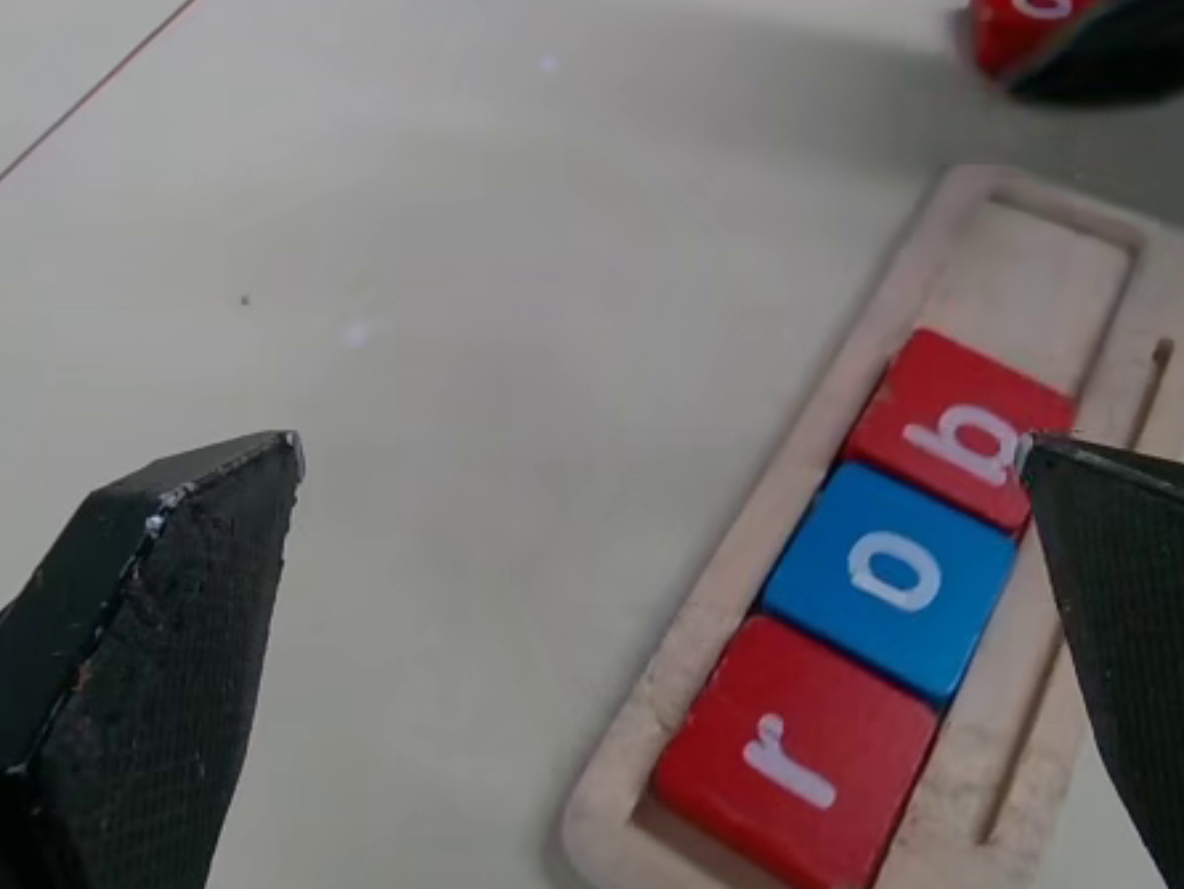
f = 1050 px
1. teleop here, will the blue block at x=893, y=577 fit between the pads at 2 in open? Return a boolean.
True
